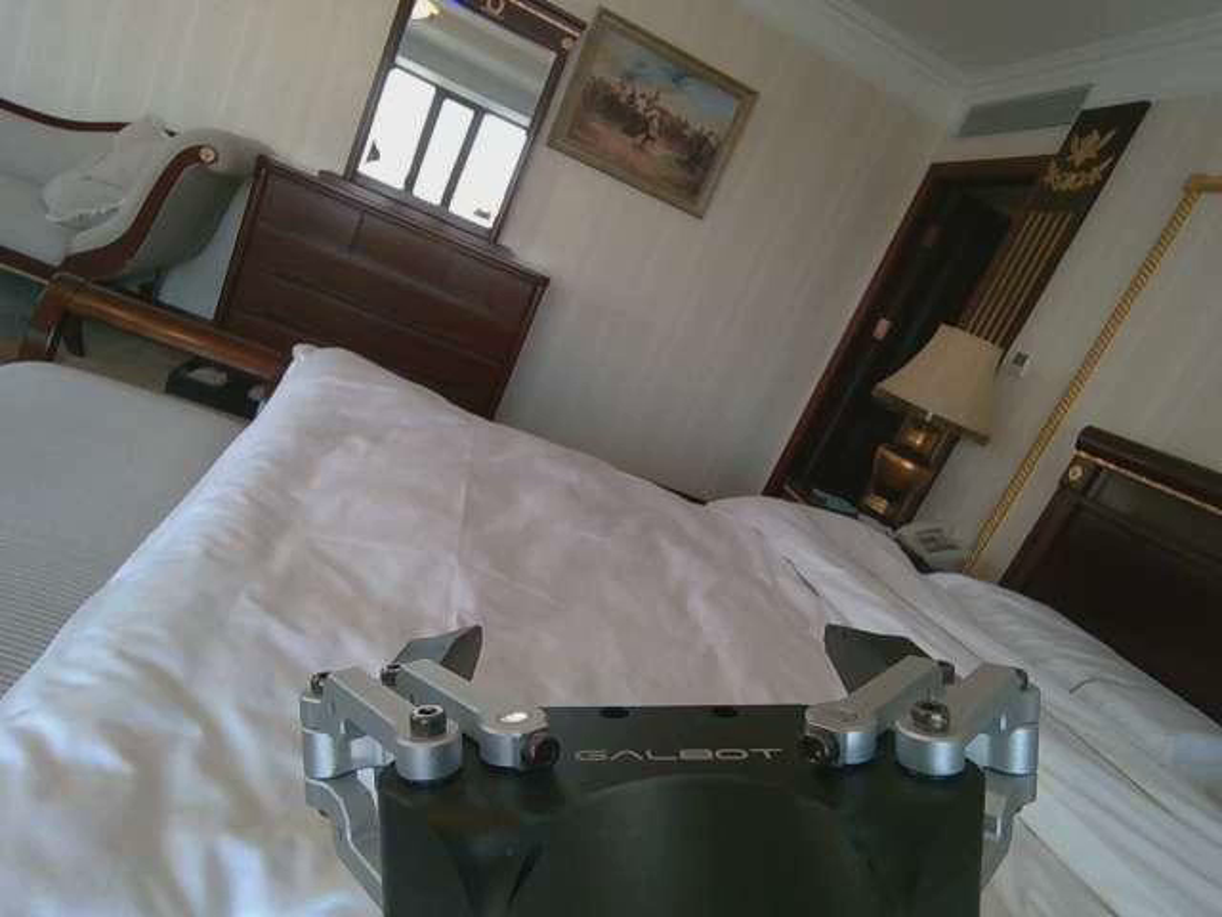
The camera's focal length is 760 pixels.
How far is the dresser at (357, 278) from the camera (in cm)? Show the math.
True span ≈ 111.2 cm
Opposite edges: (238, 240), (525, 333)
Span in the image = √((525 - 238)² + (333 - 240)²) = 302 px
Depth = focal length · true span / span in the image = 760 · 111.2 / 302 = 279.8 cm
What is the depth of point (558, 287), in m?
3.497
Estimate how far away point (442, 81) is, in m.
3.097
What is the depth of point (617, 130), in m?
3.309
